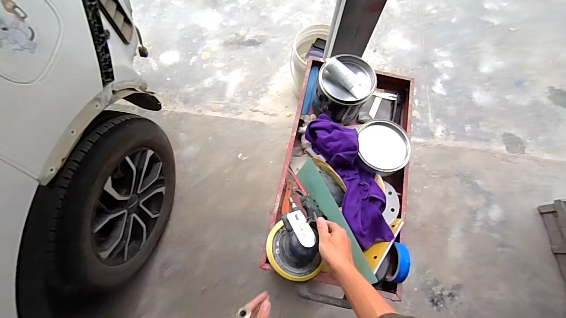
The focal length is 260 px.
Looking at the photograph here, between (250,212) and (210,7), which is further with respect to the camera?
(210,7)

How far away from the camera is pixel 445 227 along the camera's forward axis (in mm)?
1362

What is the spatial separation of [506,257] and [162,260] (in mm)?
1719

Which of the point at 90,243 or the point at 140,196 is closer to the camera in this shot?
the point at 90,243

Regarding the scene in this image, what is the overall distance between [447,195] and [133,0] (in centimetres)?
246.5

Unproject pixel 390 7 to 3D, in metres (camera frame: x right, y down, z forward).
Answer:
(0.777, -1.094, 1.855)

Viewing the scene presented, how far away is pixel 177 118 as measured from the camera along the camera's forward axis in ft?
5.222

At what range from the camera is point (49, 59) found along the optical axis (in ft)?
1.821

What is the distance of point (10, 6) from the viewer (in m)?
0.481

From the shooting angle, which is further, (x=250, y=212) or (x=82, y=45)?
(x=250, y=212)

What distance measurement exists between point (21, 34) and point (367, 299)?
31.63 inches

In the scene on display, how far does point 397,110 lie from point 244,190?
0.891 m

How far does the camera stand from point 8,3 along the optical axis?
477 mm

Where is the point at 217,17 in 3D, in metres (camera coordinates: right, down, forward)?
(-0.458, -0.994, 1.806)

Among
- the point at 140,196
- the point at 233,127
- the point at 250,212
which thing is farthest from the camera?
the point at 233,127

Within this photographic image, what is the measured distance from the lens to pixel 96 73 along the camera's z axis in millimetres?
681

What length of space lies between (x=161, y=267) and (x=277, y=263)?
0.920 meters

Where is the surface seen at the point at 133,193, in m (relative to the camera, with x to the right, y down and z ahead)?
(-0.613, 0.140, 1.058)

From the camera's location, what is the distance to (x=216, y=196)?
140.6cm

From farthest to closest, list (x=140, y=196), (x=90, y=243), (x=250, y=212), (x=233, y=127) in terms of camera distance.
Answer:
(x=233, y=127), (x=250, y=212), (x=140, y=196), (x=90, y=243)

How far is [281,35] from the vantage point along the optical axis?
1.759m

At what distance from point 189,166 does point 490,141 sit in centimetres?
176.7

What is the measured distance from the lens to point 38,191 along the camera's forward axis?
56.7 cm
